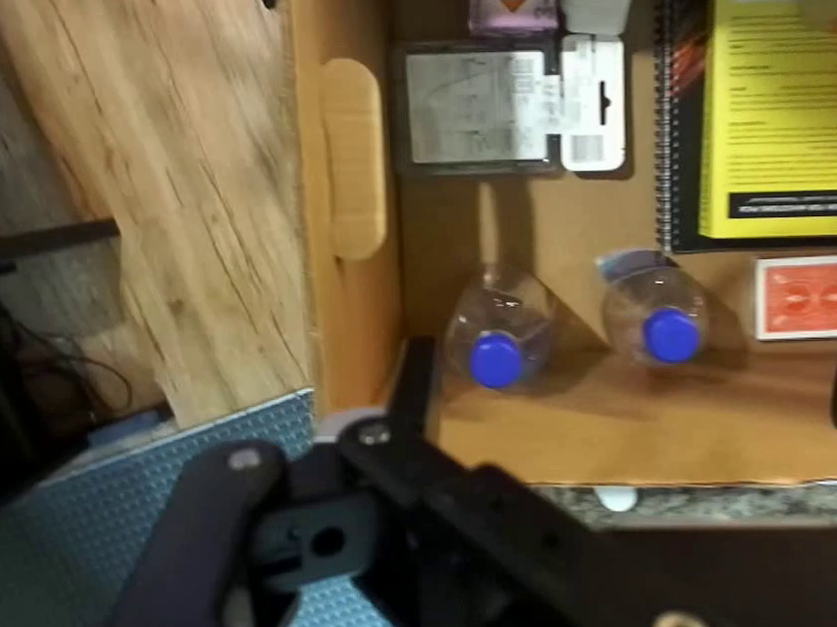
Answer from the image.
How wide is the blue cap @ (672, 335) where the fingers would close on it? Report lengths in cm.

about 3.2cm

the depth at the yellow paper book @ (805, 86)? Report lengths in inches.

about 20.6in

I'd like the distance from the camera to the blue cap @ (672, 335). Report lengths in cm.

about 41.4cm

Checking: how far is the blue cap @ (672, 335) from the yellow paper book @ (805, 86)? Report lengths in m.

about 0.236m

